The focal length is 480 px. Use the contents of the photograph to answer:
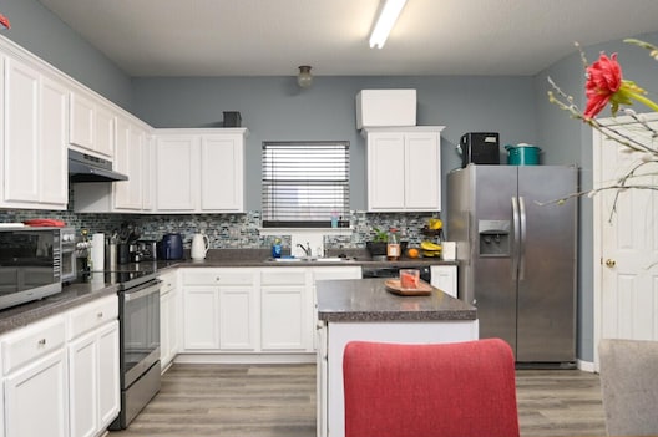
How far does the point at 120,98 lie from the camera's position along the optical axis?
4.54m

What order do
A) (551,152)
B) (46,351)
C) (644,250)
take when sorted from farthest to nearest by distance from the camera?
1. (551,152)
2. (644,250)
3. (46,351)

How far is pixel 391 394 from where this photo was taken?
126cm

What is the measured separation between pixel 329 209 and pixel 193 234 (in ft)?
4.62

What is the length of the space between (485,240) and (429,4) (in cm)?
200

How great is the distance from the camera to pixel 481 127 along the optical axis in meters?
5.02

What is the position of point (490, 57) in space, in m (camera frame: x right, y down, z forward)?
(1.48, -1.48, 4.48)

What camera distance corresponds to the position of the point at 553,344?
13.8 ft

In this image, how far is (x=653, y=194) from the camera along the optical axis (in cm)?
389

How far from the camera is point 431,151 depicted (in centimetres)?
466

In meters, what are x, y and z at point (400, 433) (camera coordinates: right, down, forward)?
(0.18, 0.56, 1.26)

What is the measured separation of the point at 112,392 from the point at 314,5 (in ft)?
9.23

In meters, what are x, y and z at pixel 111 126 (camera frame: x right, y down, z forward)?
(-1.65, -0.70, 3.58)

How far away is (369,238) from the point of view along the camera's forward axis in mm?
4920

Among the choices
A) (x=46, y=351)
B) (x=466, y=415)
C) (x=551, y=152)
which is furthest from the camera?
(x=551, y=152)

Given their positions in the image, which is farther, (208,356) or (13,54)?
(208,356)

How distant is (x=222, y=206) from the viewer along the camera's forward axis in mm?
4599

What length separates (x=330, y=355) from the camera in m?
2.13

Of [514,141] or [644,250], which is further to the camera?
[514,141]

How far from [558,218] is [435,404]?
3.43m

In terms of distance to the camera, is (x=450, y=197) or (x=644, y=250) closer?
(x=644, y=250)

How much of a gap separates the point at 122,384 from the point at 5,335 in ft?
3.97

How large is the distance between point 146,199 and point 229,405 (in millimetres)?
2055
